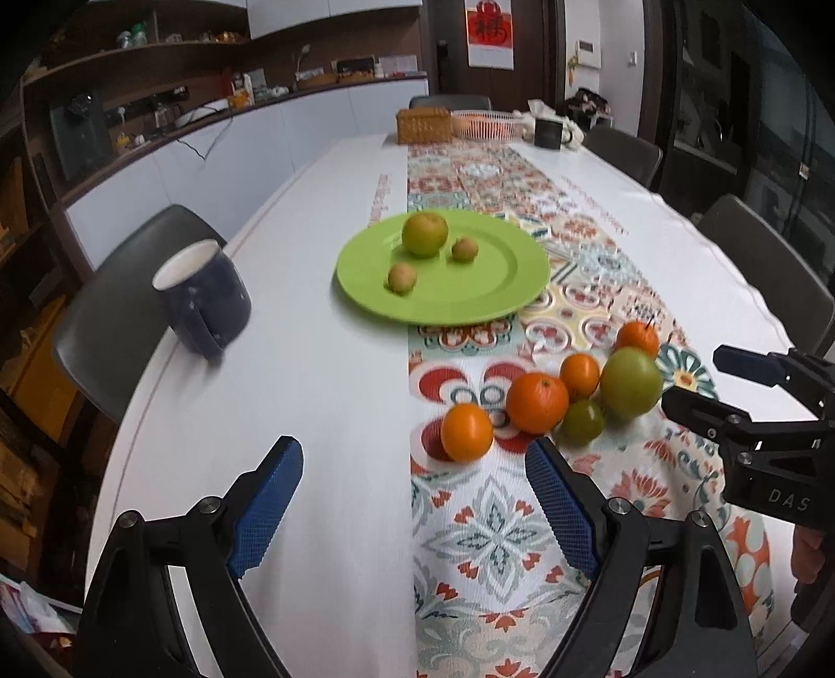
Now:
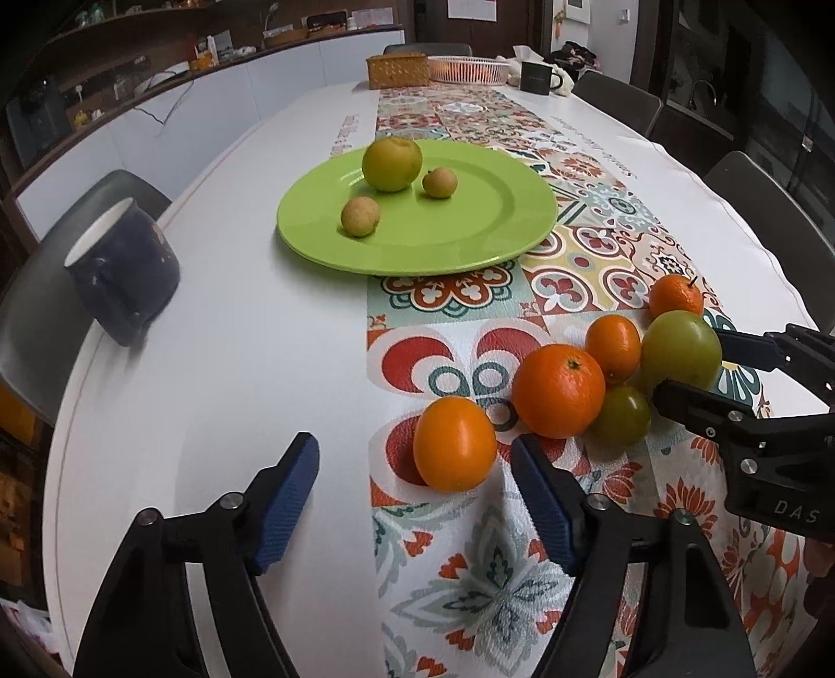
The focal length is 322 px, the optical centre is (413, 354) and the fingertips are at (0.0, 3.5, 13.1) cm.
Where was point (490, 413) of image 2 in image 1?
[491, 417]
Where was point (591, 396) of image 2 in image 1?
[557, 406]
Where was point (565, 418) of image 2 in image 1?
[539, 420]
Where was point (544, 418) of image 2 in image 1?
[526, 420]
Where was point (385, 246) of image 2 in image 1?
[421, 302]
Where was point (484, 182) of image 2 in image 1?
[496, 249]
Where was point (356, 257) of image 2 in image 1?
[400, 309]
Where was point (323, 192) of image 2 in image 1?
[371, 253]
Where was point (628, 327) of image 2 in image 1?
[590, 362]
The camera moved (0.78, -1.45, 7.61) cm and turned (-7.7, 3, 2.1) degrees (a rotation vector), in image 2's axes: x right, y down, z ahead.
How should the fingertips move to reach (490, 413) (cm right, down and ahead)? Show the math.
In image 1: (491, 417)
Lens distortion: small
Corrected for the turn = (491, 417) rotated by (7.7, -3, -2.1) degrees = (474, 370)
Shift in y = 370 − 413 = -43 px
Pixels from centre = 370 − 354 = 16 px
Depth = (focal length × move down − pixels from centre × move ahead) ÷ shift = (322 × (-1.45) − 16 × 7.61) ÷ (-43) = (-466.9 − 121.76) ÷ (-43) = -588.66 ÷ (-43) = 13.7 cm
Right of the camera ≈ 3.4 cm
Down from the camera ≈ 2.6 cm
Offset = (right, down, depth) − fingertips = (3.4, 2.6, 13.7) − (0.0, 3.5, 13.1) = (3.4, -0.9, 0.6) cm
Between the fingers? maybe
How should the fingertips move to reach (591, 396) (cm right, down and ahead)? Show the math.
In image 1: (557, 406)
Lens distortion: too large to triangulate
Depth ≈ 11.3 cm
Right of the camera ≈ 7.0 cm
Down from the camera ≈ 1.6 cm
Offset = (right, down, depth) − fingertips = (7.0, 1.6, 11.3) − (0.0, 3.5, 13.1) = (7.0, -1.9, -1.8) cm
Between the fingers? no
